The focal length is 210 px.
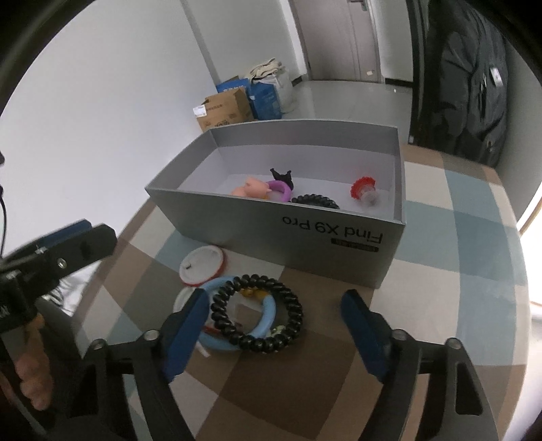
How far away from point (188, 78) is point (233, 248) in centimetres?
122.4

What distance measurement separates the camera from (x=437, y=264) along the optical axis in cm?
11.4

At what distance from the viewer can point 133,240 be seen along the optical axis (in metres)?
0.21

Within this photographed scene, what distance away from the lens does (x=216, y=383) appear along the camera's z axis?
0.341 ft

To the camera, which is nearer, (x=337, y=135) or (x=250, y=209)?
(x=250, y=209)

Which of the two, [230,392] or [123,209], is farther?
[123,209]

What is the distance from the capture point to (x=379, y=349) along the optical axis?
60 mm

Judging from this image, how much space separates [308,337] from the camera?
112mm

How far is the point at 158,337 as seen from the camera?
0.06 m

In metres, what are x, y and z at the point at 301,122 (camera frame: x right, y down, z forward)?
(0.020, -0.093, 0.152)

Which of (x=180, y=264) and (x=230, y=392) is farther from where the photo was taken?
(x=180, y=264)

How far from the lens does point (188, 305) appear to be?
0.09 meters

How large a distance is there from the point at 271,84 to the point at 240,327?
1425 millimetres

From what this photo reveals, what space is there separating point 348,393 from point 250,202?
11.6 cm

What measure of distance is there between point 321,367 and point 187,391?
0.292 ft

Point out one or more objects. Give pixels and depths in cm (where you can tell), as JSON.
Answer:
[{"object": "light blue plastic ring", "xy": [268, 305]}, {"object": "open grey cardboard box", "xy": [339, 237], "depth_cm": 9.4}, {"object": "purple ring", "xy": [287, 193]}, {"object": "black beaded coil bracelet", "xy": [295, 315]}, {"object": "black coil band", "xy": [315, 202]}]

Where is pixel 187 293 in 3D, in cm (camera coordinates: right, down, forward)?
(-6.9, 4.4, 14.7)

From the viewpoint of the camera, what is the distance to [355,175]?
0.549ft
